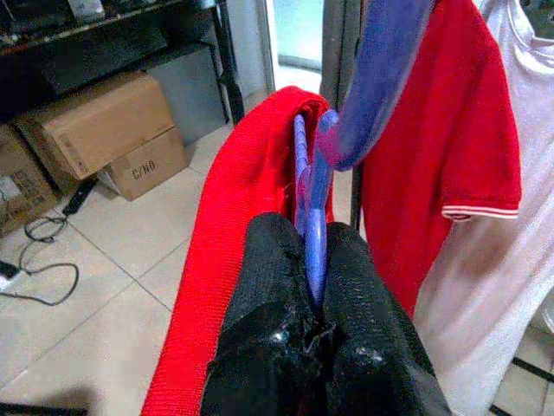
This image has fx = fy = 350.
<question>how far away is point 52,241 from the camera in this shot
Report lengths in centimetres. Roughly is fine.</question>
<answer>138</answer>
<question>How far back from the lens is point 209,185, in centimetres? Roughly is fine.</question>
<answer>13</answer>
<question>Can you tell how far point 305,101 is from the camera, in centimetres? Roughly is fine.</question>
<answer>15</answer>
<question>For point 370,172 and point 151,295, whose distance to the camera is larger?</question>
<answer>point 151,295</answer>
